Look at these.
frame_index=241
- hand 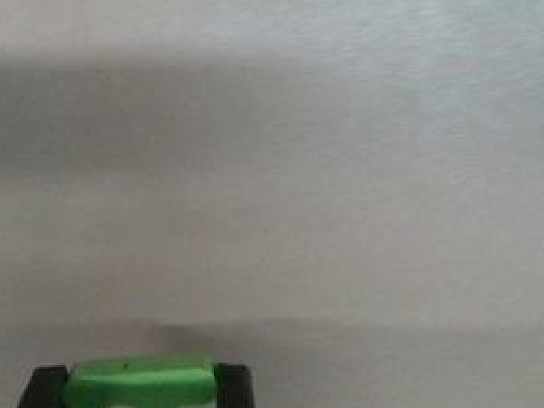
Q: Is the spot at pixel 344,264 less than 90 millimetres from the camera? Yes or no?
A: No
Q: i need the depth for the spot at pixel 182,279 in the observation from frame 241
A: 185 millimetres
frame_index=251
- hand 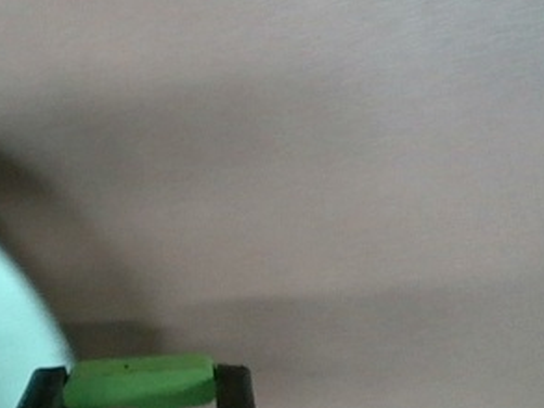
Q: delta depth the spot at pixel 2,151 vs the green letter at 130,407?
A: 41 millimetres
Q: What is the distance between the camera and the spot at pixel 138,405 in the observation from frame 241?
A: 149 millimetres
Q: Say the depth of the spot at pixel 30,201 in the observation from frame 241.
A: 178 millimetres
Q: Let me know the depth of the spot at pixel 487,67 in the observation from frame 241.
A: 180 millimetres
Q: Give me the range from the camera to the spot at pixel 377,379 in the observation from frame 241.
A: 193 millimetres
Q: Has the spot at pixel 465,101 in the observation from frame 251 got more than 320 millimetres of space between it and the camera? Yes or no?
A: No
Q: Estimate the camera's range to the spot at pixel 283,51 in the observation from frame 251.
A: 186 millimetres
